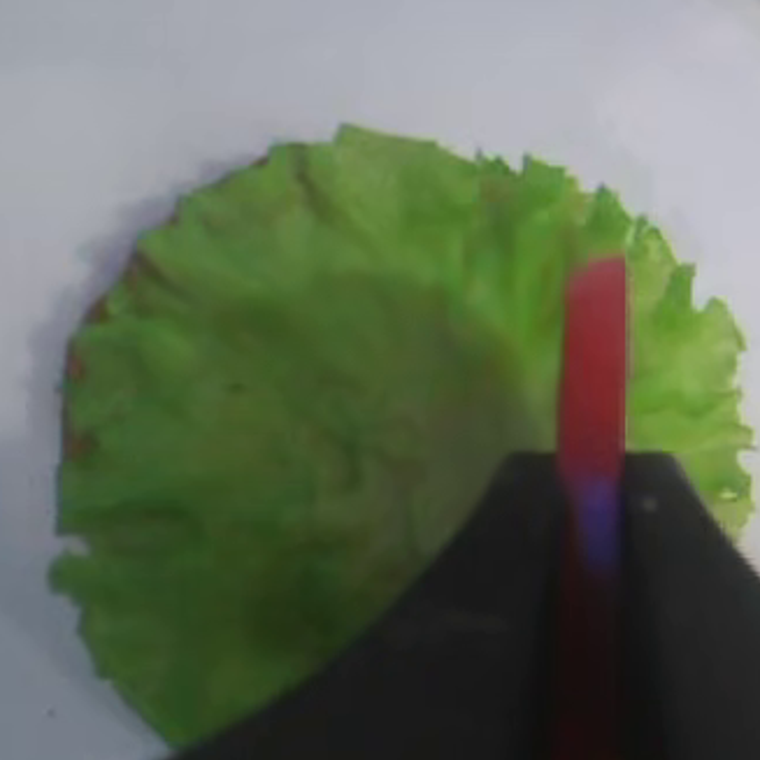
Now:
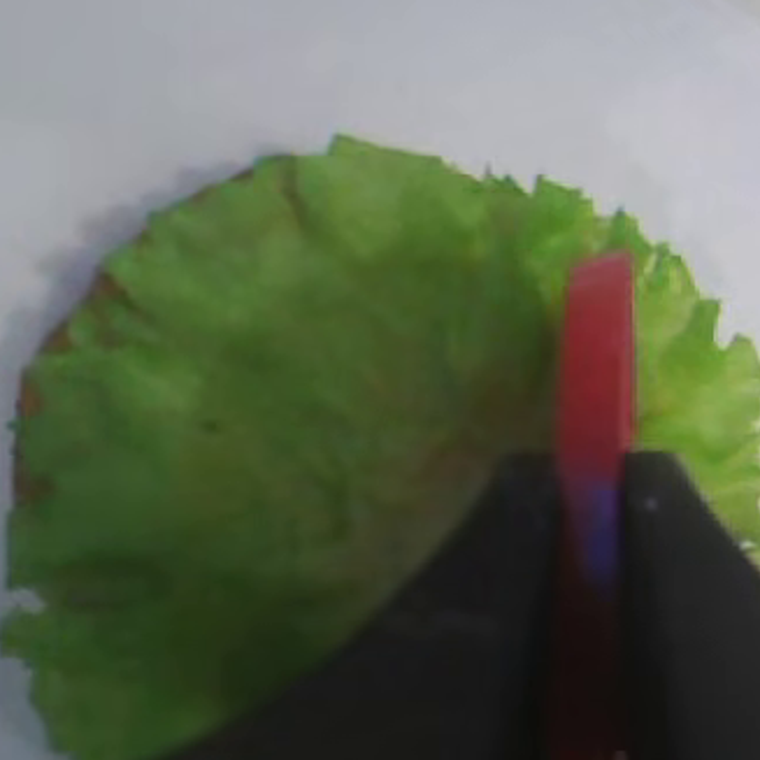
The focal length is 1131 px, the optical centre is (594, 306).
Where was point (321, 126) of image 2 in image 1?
[327, 117]
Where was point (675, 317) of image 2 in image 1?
[655, 284]
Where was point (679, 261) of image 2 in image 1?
[658, 233]
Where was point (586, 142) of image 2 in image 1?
[575, 130]
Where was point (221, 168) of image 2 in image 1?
[242, 159]
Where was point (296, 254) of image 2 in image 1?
[309, 232]
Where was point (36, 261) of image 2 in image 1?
[75, 249]
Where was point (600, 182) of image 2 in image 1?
[589, 166]
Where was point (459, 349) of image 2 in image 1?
[458, 317]
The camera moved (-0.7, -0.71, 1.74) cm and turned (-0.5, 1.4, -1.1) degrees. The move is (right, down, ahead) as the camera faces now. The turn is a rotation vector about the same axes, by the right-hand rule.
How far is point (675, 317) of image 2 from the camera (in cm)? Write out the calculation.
In image 1: (655, 284)
Lens distortion: small
Corrected for the turn = (655, 284) rotated by (0.5, -1.4, 1.1) degrees = (628, 275)
Shift in x = 628 - 675 = -47 px
Pixels from centre = 628 - 594 = 34 px
Depth = (focal length * move right - pixels from centre * move ahead) / shift = (1131 * (-0.7) - 34 * 1.74) / (-47) = (-791.7 - 59.16) / (-47) = -850.86 / (-47) = 18.1 cm
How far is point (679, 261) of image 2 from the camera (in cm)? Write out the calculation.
In image 1: (658, 233)
Lens distortion: small
Corrected for the turn = (658, 233) rotated by (0.5, -1.4, 1.1) degrees = (632, 224)
Shift in x = 632 - 679 = -47 px
Pixels from centre = 632 - 594 = 38 px
Depth = (focal length * move right - pixels from centre * move ahead) / shift = (1131 * (-0.7) - 38 * 1.74) / (-47) = (-791.7 - 66.12) / (-47) = -857.82 / (-47) = 18.3 cm
